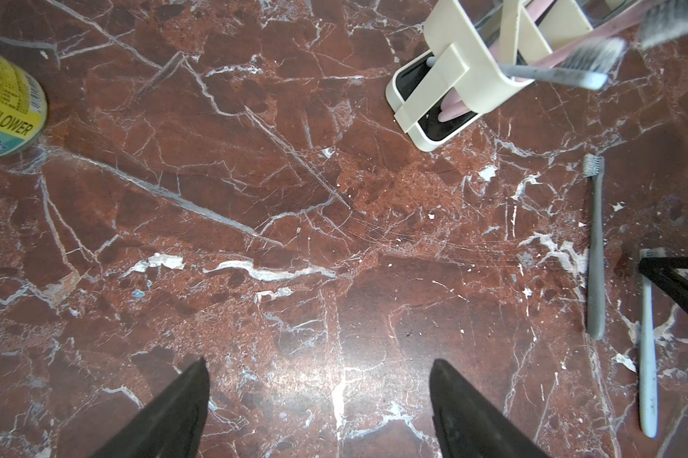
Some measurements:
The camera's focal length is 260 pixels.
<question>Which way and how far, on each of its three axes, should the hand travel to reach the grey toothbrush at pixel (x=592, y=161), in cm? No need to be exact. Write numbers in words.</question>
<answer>Thirty centimetres right, two centimetres up and twenty-two centimetres forward.</answer>
